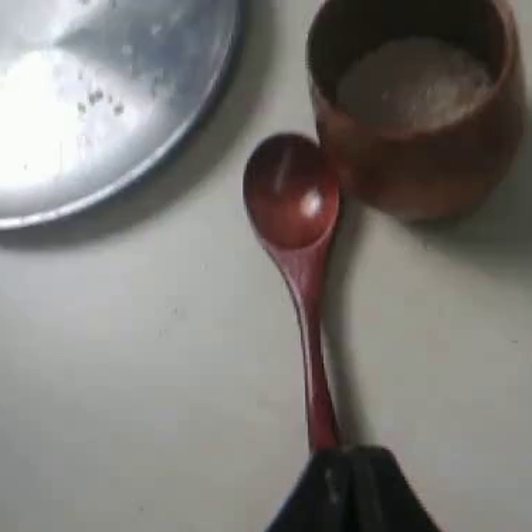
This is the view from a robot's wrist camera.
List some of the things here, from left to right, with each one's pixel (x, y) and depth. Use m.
red wooden spoon: [291, 190]; 0.279 m
brown wooden cup: [450, 170]; 0.225 m

